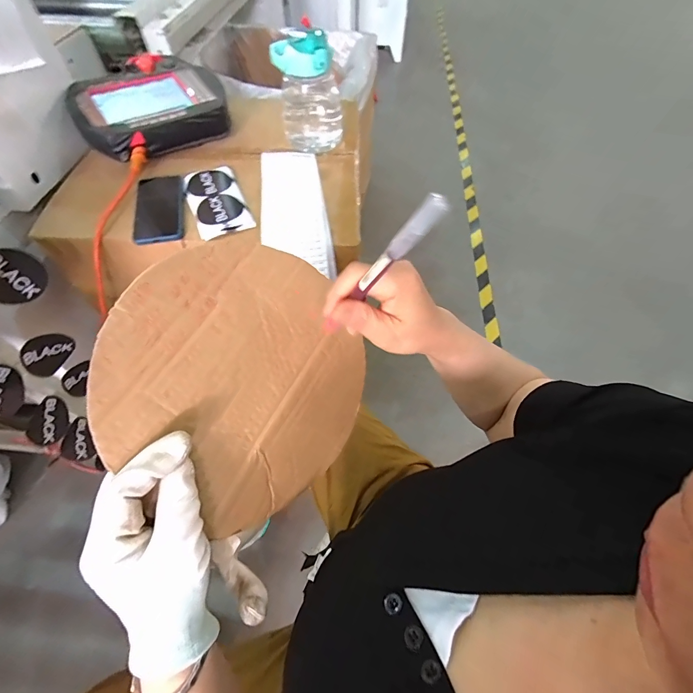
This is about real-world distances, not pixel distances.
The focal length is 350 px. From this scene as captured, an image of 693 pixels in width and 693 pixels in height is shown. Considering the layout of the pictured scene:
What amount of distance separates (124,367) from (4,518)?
1038mm

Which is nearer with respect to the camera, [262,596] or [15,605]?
[262,596]

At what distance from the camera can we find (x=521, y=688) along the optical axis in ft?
0.527

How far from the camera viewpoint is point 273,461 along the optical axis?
12.06 inches

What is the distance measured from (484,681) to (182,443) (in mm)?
212

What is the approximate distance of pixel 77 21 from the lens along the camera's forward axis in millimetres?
773

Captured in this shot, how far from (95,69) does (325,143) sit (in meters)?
0.583

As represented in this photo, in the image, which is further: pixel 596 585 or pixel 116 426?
pixel 116 426

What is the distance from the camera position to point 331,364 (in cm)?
34.4

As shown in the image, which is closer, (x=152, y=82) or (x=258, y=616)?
(x=258, y=616)

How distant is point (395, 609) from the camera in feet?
0.682

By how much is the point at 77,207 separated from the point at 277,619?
0.816 m

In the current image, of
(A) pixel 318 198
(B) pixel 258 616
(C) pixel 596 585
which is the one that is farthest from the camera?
(A) pixel 318 198

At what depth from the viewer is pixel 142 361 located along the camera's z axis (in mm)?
243

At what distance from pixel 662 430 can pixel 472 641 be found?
0.158 meters

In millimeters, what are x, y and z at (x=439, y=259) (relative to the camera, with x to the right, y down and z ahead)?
(342, -321, 1295)

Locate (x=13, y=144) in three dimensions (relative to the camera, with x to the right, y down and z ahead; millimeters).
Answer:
(-556, -336, 584)

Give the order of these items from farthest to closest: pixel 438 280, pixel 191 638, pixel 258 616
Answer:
1. pixel 438 280
2. pixel 258 616
3. pixel 191 638

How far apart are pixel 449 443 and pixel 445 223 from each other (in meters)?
0.894

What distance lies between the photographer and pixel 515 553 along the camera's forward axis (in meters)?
0.201

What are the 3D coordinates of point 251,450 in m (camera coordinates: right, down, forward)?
(-0.078, 0.086, 0.288)

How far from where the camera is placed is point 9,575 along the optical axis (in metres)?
0.820

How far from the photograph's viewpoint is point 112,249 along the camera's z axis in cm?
59.5
